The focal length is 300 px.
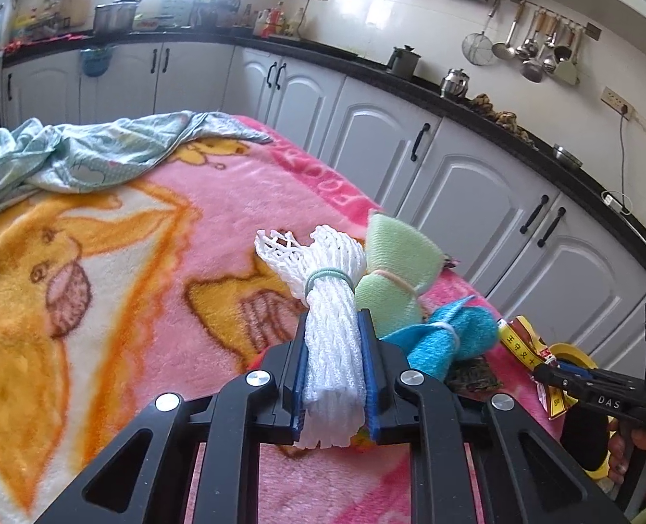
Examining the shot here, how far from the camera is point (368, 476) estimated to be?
0.16 meters

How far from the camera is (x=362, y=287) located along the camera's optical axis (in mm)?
232

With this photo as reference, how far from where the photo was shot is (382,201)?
97.7 cm

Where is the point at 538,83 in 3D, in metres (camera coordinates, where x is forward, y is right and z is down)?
(0.828, 0.909, -0.749)

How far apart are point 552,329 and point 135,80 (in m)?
1.93

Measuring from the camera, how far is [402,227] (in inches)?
10.58

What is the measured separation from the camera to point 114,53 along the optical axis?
2.719 feet

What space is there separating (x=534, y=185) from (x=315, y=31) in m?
1.71

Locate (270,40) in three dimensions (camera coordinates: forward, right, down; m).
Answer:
(1.131, -0.264, -1.076)

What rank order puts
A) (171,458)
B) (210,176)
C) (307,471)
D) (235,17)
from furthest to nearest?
(235,17), (210,176), (307,471), (171,458)

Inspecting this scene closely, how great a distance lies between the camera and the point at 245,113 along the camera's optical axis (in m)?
1.36

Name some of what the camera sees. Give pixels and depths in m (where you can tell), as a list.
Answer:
- fluffy pink cartoon-print blanket (91, 255): 0.215 m
- crumpled light-blue cloth (67, 154)

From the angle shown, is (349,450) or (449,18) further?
(449,18)

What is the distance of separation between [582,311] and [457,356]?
71.1 cm

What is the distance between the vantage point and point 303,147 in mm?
1158

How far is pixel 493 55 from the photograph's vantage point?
2.946 feet

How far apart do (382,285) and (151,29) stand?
71.00 inches

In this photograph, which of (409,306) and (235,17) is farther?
(235,17)
